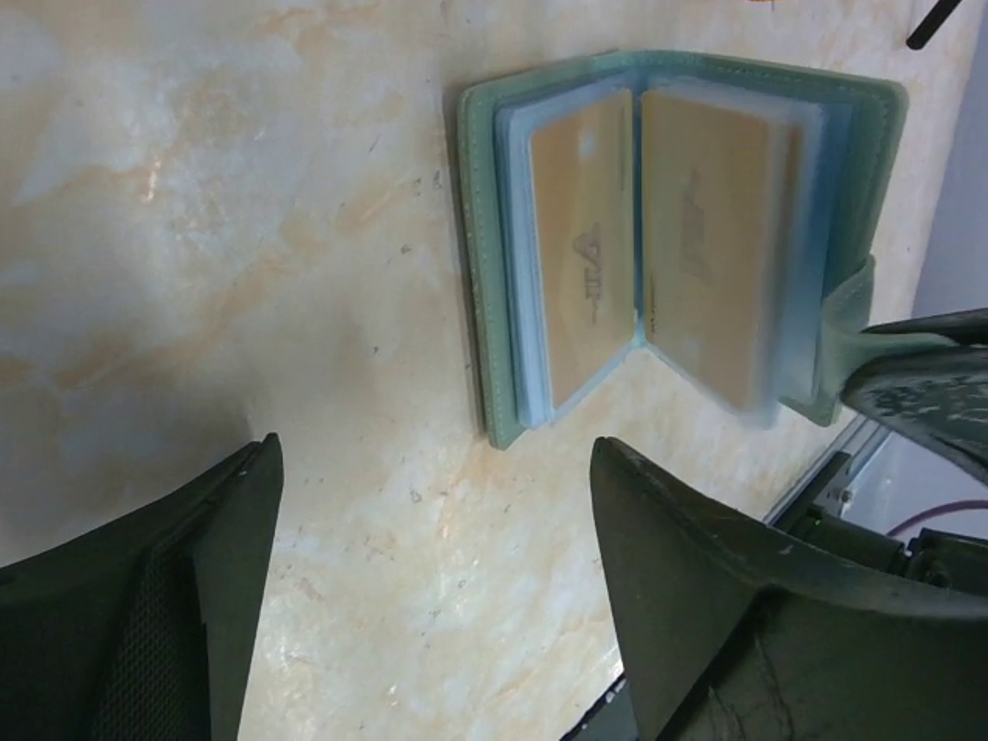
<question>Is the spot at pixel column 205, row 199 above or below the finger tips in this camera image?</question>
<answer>above</answer>
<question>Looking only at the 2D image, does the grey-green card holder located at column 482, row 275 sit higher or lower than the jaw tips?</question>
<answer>higher</answer>
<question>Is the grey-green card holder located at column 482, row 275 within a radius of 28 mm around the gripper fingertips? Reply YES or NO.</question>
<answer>NO</answer>
